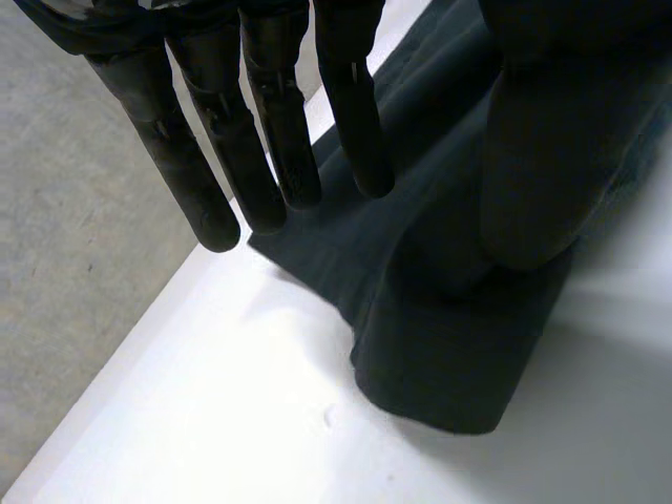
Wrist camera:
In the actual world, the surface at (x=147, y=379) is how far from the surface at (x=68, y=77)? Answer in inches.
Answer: 17 inches
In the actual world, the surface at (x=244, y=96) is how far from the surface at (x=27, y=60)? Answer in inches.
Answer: 11 inches
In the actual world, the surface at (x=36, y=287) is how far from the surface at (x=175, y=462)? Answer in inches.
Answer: 17 inches
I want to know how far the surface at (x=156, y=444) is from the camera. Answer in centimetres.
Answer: 29 centimetres
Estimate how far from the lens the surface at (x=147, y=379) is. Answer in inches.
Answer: 16 inches
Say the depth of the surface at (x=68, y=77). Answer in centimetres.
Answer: 55 centimetres
